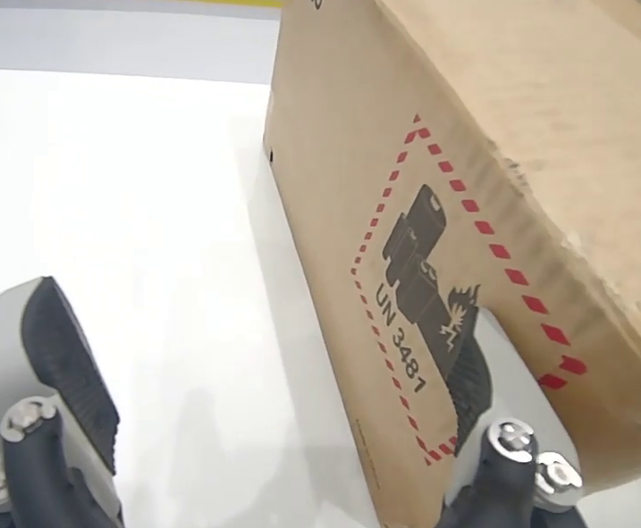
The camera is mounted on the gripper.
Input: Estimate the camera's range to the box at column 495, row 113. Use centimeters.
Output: 13.0 centimeters.
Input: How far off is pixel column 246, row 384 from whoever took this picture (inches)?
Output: 9.1 inches.
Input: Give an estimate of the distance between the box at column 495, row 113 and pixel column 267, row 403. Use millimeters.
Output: 172 millimeters.
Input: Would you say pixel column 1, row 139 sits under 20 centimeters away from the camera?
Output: No.
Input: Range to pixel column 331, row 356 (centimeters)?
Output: 25.1 centimeters.
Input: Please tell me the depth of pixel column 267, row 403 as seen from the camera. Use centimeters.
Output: 22.7 centimeters.
